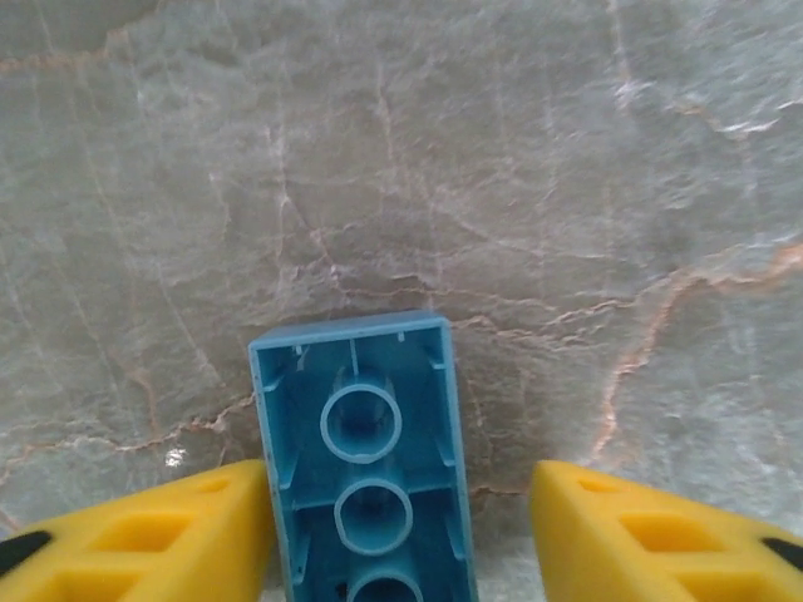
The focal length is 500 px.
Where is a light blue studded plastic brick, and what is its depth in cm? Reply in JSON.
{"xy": [364, 489], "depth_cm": 8.6}
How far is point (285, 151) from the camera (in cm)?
9.8
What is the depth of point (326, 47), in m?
0.097
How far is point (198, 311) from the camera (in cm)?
9.9
